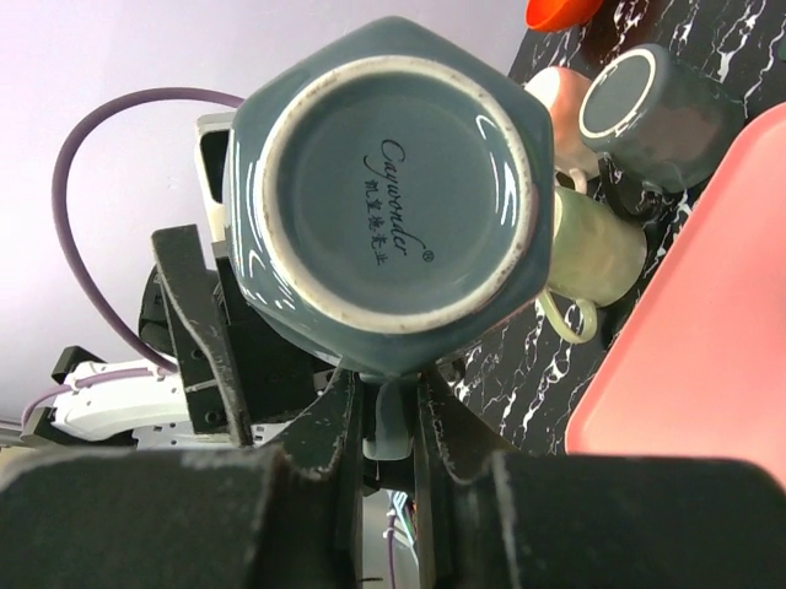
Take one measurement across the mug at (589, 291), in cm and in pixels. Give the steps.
Physical size ≈ 11.6 cm
Edges: (582, 343), (603, 205)
Size in the image = √((603 - 582)² + (343 - 205)²) = 140 px
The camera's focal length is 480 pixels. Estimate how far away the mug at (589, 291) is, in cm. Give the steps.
Depth = focal length · physical size / size in the image = 480 · 11.6 / 140 = 39.8 cm
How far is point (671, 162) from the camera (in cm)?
36.4
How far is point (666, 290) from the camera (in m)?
0.368
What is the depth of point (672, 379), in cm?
34.4
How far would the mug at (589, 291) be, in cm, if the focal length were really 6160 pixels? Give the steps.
Depth = focal length · physical size / size in the image = 6160 · 11.6 / 140 = 510.4 cm
